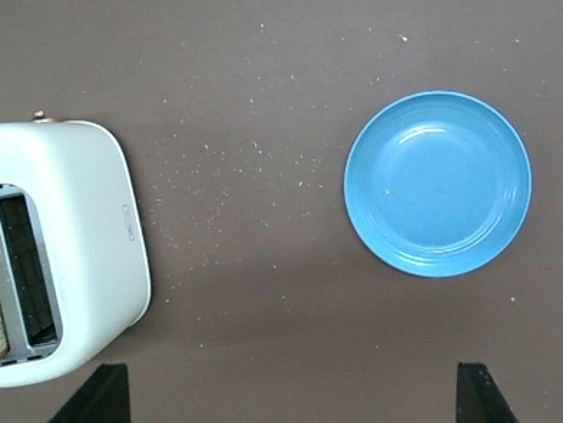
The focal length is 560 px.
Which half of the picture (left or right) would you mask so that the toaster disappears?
left
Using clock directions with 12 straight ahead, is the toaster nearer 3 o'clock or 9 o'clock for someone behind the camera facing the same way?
9 o'clock
